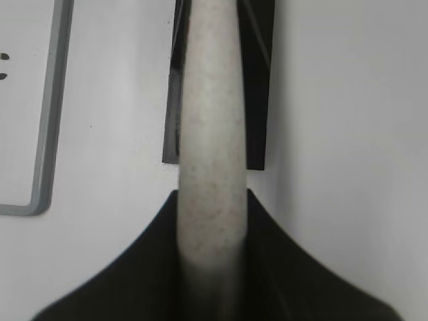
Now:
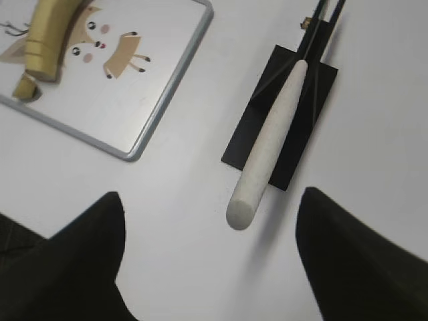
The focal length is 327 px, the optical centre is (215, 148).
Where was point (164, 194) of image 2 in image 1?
[104, 238]
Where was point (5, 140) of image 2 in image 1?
out of view
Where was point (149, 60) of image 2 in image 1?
[8, 57]
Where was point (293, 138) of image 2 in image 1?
[250, 94]
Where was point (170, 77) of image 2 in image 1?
[45, 70]
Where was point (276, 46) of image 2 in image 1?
out of view
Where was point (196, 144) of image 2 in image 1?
[122, 151]
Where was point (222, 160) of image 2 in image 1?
[163, 162]
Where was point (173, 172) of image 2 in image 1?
[105, 203]
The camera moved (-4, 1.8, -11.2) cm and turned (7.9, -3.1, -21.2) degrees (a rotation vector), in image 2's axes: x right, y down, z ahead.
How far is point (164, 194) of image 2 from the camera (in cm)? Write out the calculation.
Same point in image 1: (104, 238)
Lens distortion: small
Without the rotation = (104, 238) rotated by (-7.9, 3.1, 21.2) degrees = (85, 240)
Shift in x = 85 - 164 = -79 px
Pixels from centre = 85 - 215 = -130 px
Depth = (focal length · move right - pixels from centre · move ahead) / shift = (327 · (-4) - (-130) · (-11.2)) / (-79) = (-1308 - 1456) / (-79) = -2764 / (-79) = 35.0 cm
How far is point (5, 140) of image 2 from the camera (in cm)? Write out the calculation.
Same point in image 1: out of view, so can't triangulate
Estimated depth ≈ 37.2 cm
